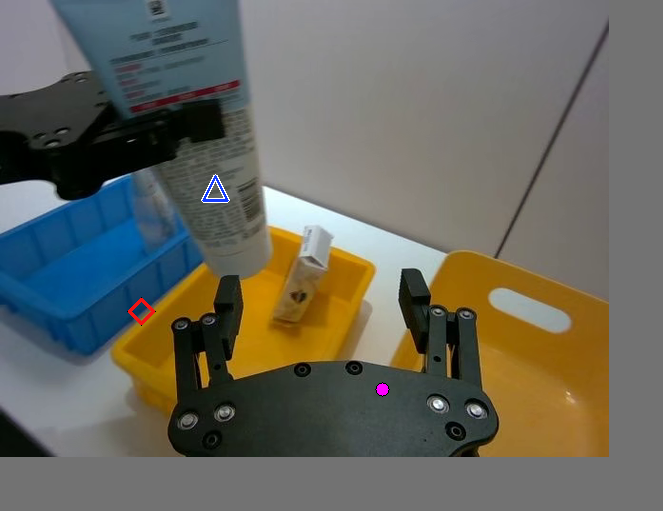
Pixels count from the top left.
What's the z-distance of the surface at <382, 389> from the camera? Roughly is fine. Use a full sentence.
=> The z-distance from the camera to the surface at <382, 389> is 11 cm.
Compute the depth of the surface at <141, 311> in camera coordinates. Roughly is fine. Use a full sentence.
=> The surface at <141, 311> lies at roughly 44 cm from the camera.
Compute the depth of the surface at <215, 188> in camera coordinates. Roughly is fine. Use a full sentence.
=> The picture puts the surface at <215, 188> at a depth of 20 cm.
